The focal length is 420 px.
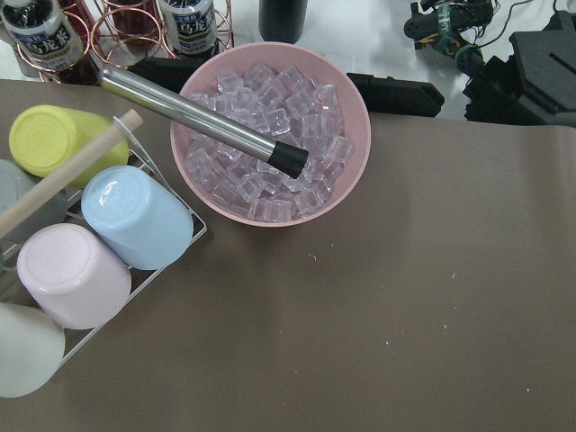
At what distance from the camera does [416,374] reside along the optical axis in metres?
0.460

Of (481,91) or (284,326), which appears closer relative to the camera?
(284,326)

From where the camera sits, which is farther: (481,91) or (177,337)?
(481,91)

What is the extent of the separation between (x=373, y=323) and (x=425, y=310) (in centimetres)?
6.3

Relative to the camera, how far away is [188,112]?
38.8 cm

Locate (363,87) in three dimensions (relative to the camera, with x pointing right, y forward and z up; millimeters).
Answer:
(89, 497, 155)

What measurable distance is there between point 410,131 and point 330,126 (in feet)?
0.425

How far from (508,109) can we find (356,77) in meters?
0.228

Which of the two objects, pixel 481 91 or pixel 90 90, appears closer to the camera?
pixel 90 90

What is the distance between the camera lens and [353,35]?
2.234 ft

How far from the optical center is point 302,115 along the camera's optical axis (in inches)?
18.05

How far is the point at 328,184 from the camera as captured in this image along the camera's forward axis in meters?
0.455

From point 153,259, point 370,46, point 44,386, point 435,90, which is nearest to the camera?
point 153,259

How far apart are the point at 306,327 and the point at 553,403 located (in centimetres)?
28.9

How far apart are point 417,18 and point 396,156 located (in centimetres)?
24.4

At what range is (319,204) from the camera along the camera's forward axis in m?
0.439

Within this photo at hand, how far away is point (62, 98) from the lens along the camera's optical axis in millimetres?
514

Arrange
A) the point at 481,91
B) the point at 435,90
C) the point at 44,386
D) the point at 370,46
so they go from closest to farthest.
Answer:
the point at 44,386
the point at 435,90
the point at 481,91
the point at 370,46

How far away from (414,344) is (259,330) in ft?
0.569

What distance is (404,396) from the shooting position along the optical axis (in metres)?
0.454

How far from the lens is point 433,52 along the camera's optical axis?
683 mm

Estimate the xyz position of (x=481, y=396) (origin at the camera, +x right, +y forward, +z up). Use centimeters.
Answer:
(21.3, 46.0, -19.6)

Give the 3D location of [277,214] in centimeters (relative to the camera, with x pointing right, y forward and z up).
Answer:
(-1.1, 42.8, 0.4)
